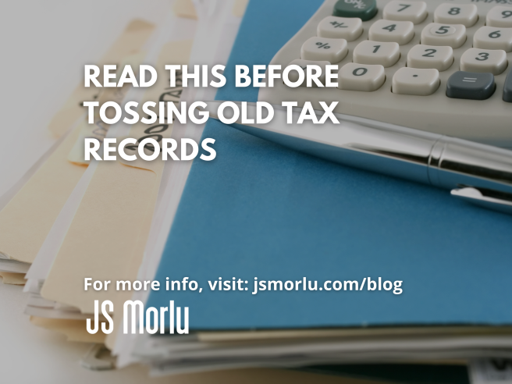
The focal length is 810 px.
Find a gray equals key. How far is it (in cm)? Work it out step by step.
Location: (471, 85)
Edges: (446, 86), (495, 85)
Span in the image = sqrt((495 - 446)^2 + (86 - 85)^2) = 49 px
Physical span: about 1.3 cm
Distance = focal length * physical span / span in the image = 810 * 1.3 / 49 = 21.5 cm
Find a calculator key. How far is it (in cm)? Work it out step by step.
Location: (484, 61)
Edges: (460, 60), (506, 62)
Span in the image = sqrt((506 - 460)^2 + (62 - 60)^2) = 46 px
Physical span: about 1.2 cm
Distance = focal length * physical span / span in the image = 810 * 1.2 / 46 = 21.1 cm
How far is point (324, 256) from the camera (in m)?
0.19
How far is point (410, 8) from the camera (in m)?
0.24
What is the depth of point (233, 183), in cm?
21.8
